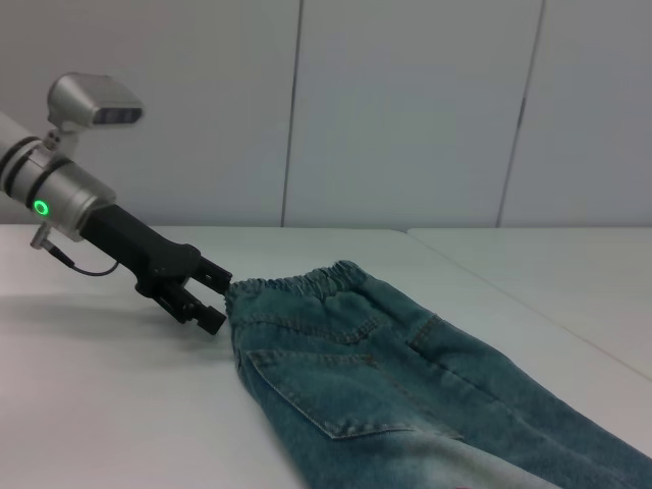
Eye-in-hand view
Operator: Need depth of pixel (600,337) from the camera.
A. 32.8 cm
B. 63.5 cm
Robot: B
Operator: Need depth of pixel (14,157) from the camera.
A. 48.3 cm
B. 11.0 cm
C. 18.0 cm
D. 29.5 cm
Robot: A
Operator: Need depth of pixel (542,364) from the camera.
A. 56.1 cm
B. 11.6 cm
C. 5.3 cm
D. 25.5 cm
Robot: A
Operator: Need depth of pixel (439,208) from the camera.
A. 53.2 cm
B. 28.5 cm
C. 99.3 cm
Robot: C
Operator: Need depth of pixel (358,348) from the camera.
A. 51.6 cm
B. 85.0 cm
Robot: A
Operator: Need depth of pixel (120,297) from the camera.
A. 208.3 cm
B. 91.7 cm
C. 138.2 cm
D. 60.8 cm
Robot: D
